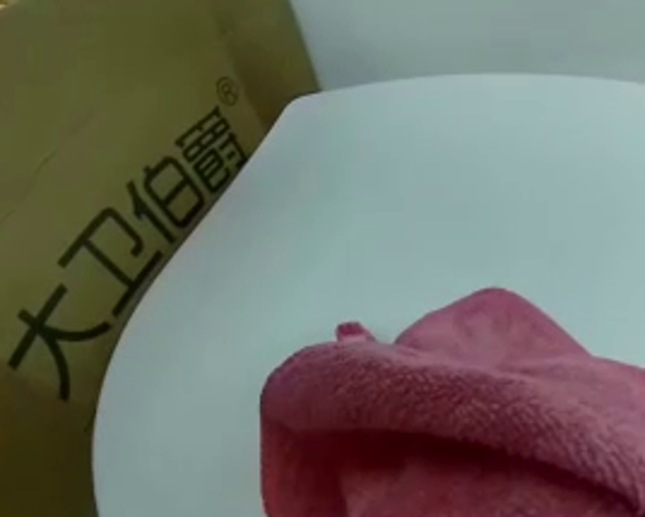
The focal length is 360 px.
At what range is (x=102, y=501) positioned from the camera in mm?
162

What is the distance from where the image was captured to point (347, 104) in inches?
13.66

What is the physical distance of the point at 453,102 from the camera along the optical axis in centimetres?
28.6

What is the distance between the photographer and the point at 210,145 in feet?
1.458

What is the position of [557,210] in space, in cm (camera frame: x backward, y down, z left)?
(-17.6, -3.3, -12.5)

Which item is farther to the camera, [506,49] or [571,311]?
[506,49]

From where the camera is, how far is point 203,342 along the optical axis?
216 millimetres

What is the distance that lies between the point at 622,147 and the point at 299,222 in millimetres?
219

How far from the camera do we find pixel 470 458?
0.207 feet

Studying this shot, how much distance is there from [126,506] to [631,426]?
215 mm

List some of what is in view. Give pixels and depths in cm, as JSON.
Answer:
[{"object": "pink cloth", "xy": [489, 484], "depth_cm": 5.6}, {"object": "lid", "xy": [463, 198], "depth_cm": 21.1}]

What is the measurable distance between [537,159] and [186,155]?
0.354m

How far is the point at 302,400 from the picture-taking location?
102 millimetres

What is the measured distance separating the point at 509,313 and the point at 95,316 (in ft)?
1.138

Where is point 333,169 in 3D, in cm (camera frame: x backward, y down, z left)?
(-28.6, -6.7, -0.7)

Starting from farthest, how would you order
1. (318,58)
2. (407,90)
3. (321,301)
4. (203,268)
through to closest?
(318,58), (407,90), (203,268), (321,301)

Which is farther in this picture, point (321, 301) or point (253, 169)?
point (253, 169)

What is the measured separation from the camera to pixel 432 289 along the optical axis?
17.5cm
